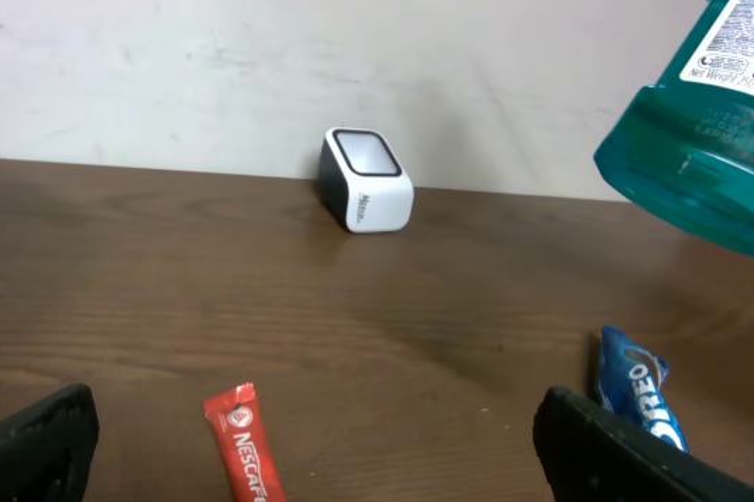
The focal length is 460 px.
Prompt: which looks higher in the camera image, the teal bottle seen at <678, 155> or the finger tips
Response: the teal bottle seen at <678, 155>

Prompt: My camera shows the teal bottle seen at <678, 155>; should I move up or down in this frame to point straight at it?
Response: up

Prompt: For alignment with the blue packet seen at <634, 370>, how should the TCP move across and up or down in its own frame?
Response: 23.5 centimeters to the right; 15.3 centimeters down

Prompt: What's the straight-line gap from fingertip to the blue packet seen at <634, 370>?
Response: 33.8 centimeters

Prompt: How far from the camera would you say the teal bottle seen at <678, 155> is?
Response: 15.9 centimeters

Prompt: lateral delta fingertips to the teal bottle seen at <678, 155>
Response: 12.9 centimeters to the right

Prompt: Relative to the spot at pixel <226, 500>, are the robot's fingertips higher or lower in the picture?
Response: higher

